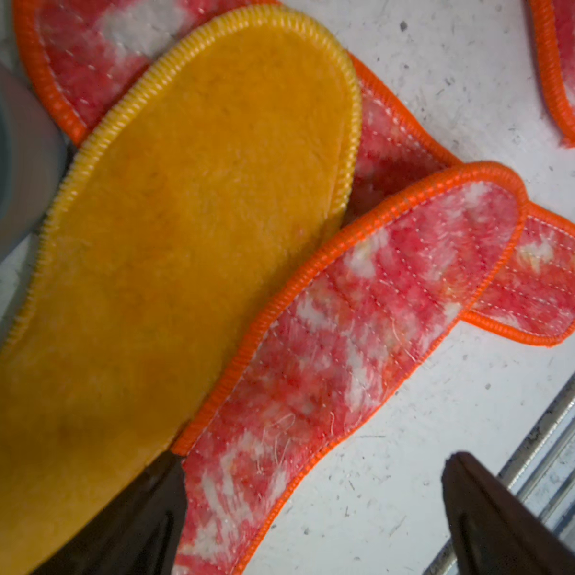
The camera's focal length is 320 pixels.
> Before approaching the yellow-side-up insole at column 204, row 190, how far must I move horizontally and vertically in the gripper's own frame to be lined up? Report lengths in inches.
left 1.4 inches, then up 2.7 inches
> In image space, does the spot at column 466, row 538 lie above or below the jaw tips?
below
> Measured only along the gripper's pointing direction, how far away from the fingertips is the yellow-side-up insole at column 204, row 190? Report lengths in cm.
approximately 4.2 centimetres
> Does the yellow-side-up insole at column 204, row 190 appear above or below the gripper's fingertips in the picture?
above
